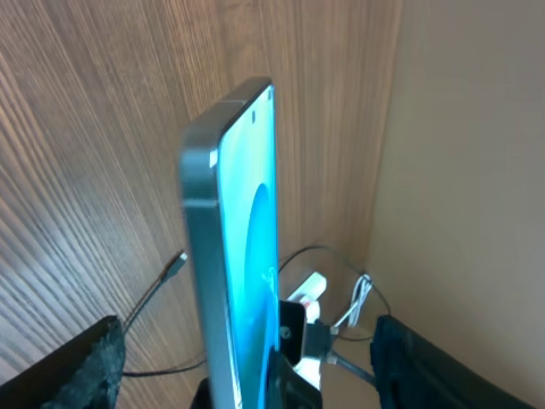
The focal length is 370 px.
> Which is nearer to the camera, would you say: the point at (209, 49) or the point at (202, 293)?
The point at (202, 293)
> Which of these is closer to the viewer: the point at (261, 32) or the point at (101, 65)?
The point at (101, 65)
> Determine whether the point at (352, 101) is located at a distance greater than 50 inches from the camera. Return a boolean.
False
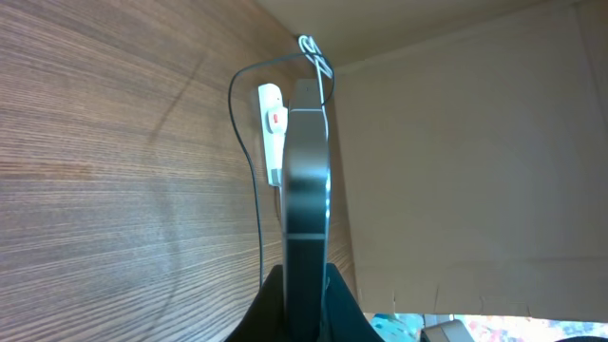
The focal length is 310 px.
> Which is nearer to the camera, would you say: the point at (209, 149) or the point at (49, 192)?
The point at (49, 192)
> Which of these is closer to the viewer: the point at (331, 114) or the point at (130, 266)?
The point at (130, 266)
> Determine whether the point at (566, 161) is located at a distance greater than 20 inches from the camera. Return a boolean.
True
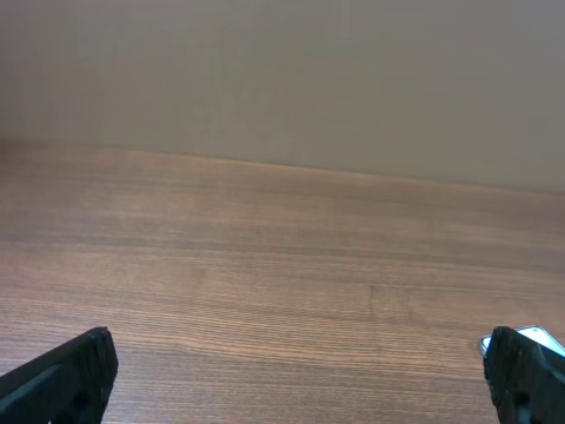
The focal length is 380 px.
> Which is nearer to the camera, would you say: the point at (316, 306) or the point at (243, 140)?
The point at (316, 306)
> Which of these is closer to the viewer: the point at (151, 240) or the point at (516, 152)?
The point at (151, 240)
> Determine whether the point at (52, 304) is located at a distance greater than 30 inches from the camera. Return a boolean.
False
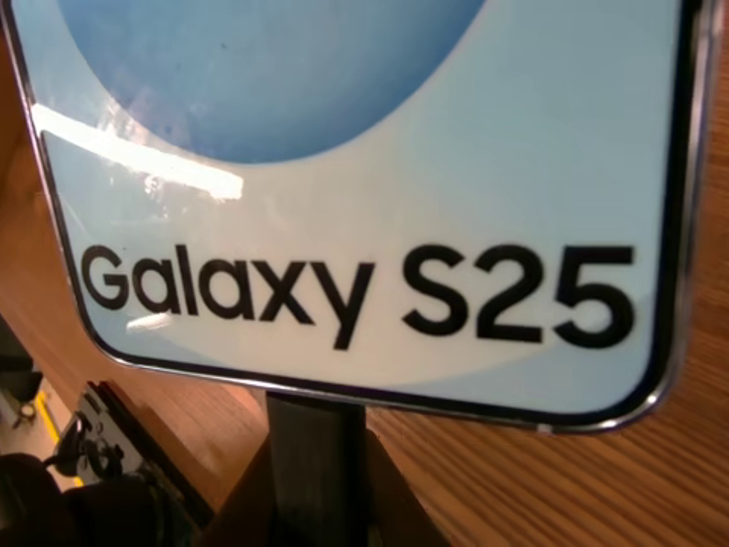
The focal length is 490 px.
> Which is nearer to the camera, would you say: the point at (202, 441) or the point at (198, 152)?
The point at (198, 152)
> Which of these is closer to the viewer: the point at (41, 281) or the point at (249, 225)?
The point at (249, 225)
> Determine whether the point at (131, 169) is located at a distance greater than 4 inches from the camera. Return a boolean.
False
